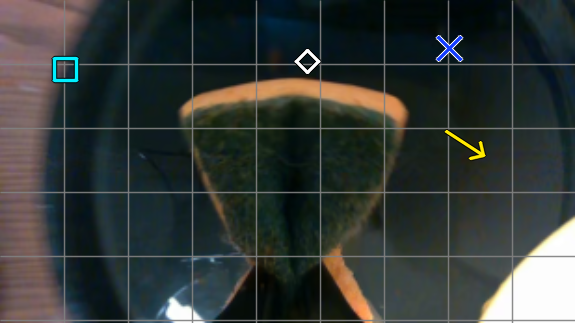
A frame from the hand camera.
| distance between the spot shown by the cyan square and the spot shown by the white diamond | 12.3 cm |
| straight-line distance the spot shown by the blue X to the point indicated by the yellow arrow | 7.9 cm |
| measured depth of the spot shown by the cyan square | 13.7 cm |
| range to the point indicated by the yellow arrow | 20.6 cm |
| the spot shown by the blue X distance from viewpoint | 19.8 cm |
